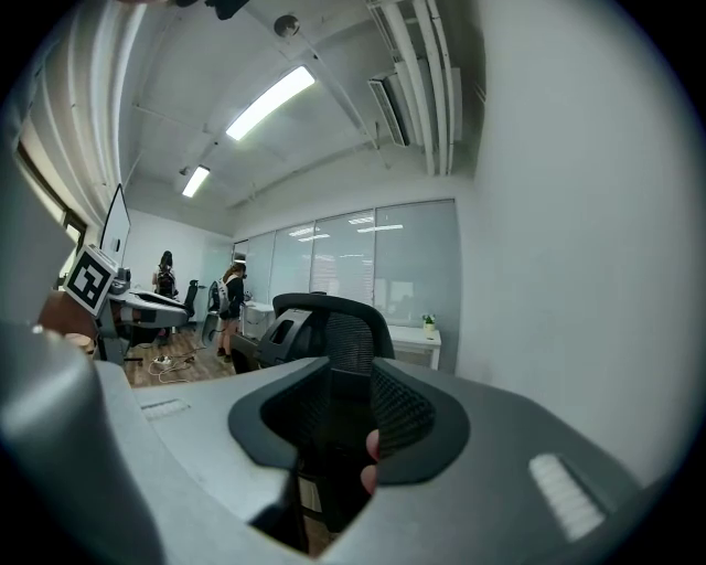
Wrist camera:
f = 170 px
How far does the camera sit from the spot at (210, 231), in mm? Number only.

3537

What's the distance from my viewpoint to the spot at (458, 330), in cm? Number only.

161.1

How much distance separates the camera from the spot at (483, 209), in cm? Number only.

143.3

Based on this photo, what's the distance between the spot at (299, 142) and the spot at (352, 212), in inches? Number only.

56.1

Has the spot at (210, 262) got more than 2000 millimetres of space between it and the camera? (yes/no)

Yes.

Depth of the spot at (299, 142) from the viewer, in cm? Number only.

212.9

